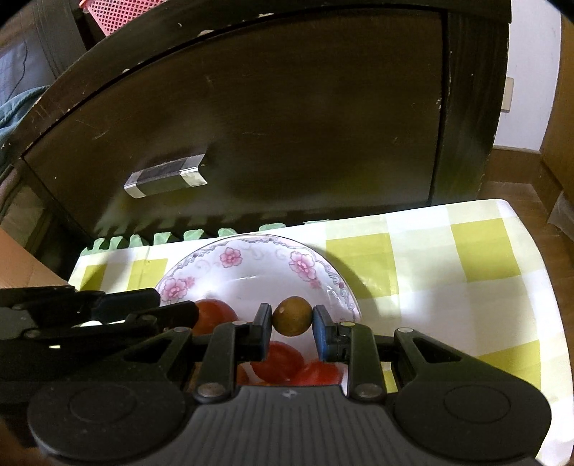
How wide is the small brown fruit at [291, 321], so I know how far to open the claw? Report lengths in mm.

approx. 20 mm

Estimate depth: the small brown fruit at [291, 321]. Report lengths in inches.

approx. 5.4 in

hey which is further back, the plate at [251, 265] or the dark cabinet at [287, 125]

the plate

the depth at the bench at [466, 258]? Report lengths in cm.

approx. 18.1 cm

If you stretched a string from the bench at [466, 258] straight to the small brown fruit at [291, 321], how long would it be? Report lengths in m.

approx. 0.151 m

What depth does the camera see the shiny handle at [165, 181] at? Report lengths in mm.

approx. 204 mm

